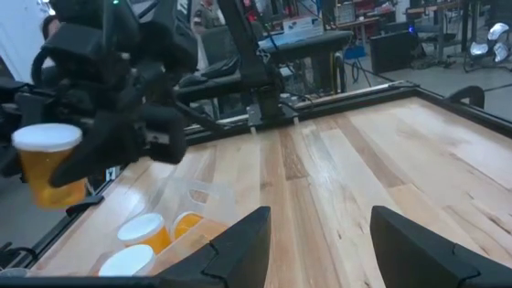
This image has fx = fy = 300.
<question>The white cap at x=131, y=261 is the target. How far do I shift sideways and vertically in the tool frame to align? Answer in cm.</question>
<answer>15.1cm to the left, then 10.9cm down</answer>
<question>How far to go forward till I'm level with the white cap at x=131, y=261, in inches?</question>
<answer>4.4in</answer>
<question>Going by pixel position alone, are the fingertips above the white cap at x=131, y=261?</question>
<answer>yes</answer>
